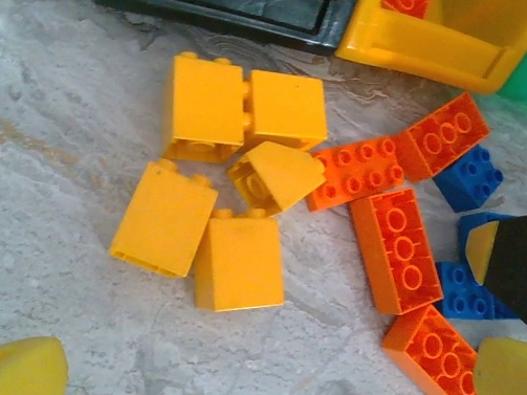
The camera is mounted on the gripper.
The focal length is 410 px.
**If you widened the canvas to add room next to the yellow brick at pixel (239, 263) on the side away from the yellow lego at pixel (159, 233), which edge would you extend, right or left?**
Right

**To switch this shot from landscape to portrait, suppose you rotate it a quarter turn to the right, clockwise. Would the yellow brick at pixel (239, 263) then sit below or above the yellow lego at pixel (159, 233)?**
Below

